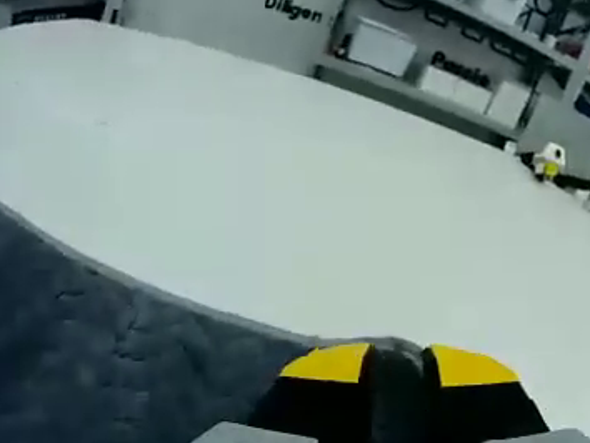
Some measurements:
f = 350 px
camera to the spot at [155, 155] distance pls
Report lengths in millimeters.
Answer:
305
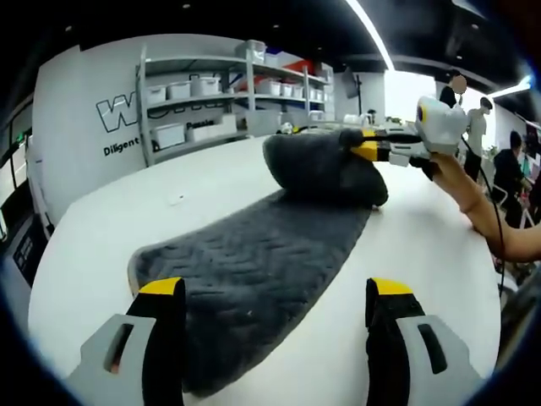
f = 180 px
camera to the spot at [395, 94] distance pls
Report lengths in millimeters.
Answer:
3904
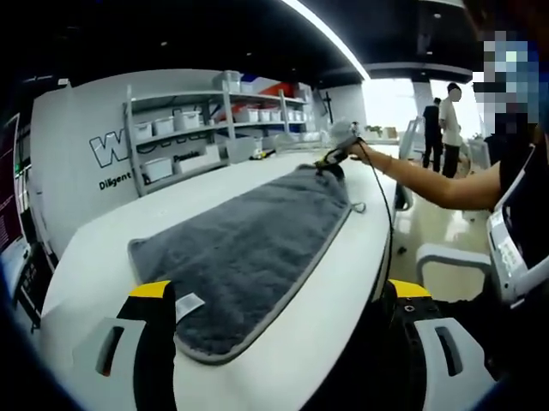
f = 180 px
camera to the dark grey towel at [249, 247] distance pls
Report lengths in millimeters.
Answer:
273
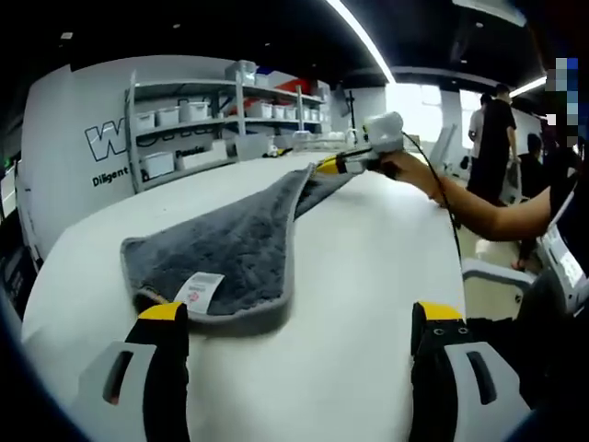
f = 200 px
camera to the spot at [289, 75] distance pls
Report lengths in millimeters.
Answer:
3768
